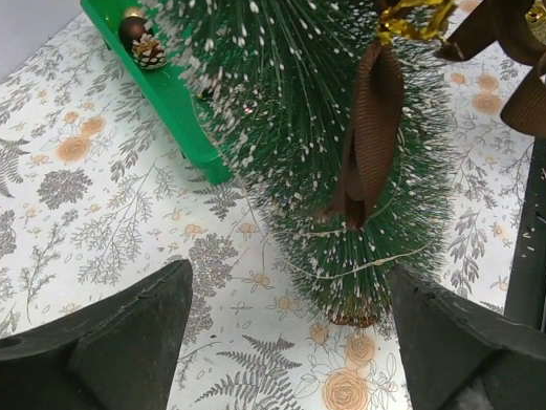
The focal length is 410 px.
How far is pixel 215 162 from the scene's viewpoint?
42.8cm

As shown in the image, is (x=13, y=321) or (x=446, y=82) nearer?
(x=13, y=321)

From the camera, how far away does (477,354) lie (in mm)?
76

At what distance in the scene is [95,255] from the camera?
43.6cm

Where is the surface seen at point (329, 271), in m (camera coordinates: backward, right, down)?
(-0.216, 0.030, 0.035)

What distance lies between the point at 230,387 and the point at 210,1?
1.095ft

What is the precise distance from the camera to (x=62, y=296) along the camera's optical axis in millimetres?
413

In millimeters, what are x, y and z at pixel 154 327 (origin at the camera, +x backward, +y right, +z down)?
(-111, -32, 33)

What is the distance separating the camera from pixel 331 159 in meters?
0.13

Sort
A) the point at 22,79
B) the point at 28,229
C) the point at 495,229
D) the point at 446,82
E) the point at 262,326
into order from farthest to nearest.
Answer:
the point at 22,79 → the point at 446,82 → the point at 28,229 → the point at 495,229 → the point at 262,326

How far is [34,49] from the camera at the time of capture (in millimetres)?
633

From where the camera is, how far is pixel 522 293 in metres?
0.39

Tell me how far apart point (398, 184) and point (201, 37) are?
93mm

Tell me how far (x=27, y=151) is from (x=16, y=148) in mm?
18

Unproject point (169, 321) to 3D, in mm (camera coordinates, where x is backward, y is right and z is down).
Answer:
(-124, -31, 35)

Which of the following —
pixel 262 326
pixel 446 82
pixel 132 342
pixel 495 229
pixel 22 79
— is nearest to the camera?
pixel 132 342

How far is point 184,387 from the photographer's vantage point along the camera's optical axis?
1.170 ft

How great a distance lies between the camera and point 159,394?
115 mm

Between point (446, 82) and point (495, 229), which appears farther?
point (446, 82)

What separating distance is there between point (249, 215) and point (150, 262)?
0.12 m

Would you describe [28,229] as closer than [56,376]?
No

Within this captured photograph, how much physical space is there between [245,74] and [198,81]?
0.056 ft

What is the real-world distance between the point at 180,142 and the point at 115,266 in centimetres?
14.6
